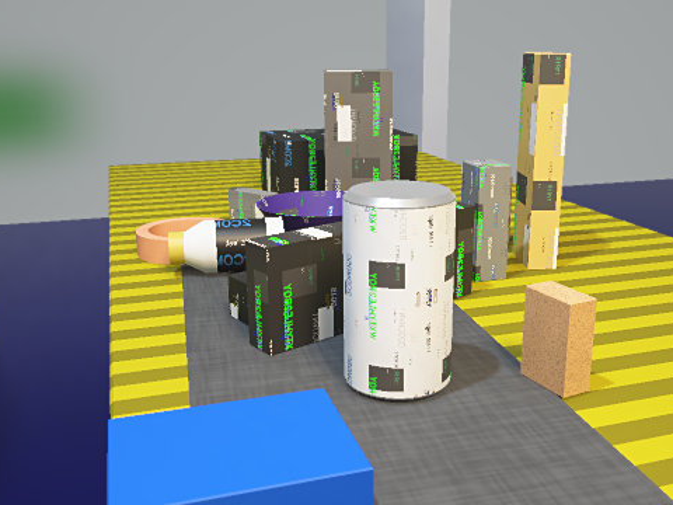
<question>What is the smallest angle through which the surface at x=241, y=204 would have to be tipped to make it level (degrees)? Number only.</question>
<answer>90</answer>
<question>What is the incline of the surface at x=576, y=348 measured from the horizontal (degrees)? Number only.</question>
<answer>90</answer>
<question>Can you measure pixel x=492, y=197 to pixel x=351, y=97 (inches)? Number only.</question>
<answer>11</answer>
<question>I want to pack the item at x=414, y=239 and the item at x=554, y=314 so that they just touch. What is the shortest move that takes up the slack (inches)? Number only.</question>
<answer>2</answer>
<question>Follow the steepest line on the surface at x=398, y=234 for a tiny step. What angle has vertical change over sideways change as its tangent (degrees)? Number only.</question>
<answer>90</answer>
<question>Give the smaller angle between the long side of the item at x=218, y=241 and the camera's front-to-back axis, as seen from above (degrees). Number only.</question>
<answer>81</answer>
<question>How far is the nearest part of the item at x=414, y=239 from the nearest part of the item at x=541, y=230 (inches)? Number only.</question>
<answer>10</answer>
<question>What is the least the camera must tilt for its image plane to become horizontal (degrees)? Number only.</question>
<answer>74</answer>
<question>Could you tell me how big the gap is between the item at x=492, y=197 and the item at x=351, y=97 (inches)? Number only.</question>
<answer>9</answer>
